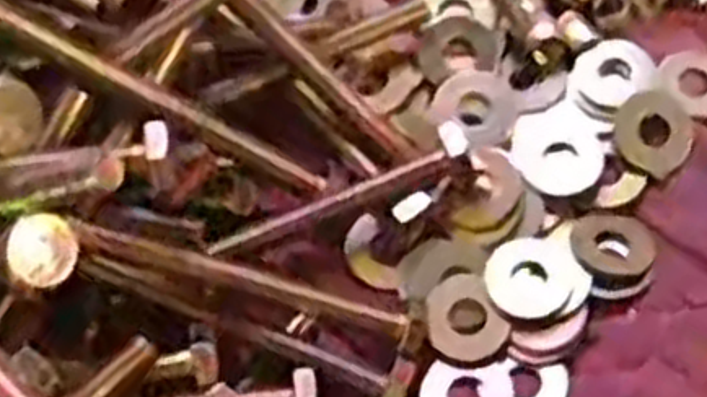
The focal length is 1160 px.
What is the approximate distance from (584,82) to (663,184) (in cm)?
4.0

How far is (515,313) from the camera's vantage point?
0.317 m

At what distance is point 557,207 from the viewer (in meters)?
0.333

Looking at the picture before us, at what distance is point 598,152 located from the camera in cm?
33.6

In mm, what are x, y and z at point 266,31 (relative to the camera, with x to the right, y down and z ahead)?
(-24, -47, 339)

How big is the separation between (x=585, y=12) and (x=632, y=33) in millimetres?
17

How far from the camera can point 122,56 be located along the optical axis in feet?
1.079

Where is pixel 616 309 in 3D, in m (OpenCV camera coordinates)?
(0.074, 0.031, 0.317)

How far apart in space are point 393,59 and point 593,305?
9.8cm

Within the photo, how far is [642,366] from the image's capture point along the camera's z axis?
311 millimetres

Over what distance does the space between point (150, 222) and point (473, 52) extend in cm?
10.9

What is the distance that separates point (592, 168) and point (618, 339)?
52mm

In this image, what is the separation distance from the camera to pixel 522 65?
1.169ft

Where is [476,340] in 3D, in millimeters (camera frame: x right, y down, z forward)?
(34, 39, 316)

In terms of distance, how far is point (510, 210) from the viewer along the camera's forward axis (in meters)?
0.330

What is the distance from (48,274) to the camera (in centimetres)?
27.3

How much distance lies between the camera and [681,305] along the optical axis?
1.033 feet
